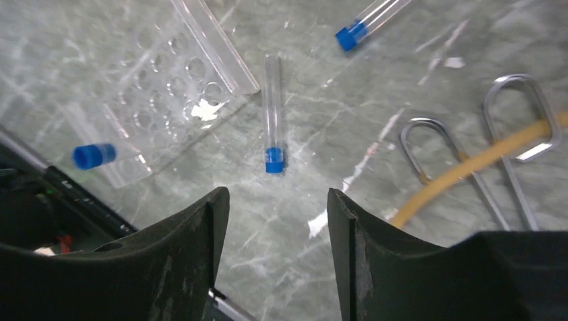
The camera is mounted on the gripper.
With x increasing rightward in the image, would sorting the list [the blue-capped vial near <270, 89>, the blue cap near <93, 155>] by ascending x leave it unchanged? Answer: no
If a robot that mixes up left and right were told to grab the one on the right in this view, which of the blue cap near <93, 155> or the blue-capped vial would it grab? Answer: the blue cap
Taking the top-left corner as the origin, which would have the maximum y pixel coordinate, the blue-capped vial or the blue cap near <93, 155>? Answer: the blue cap
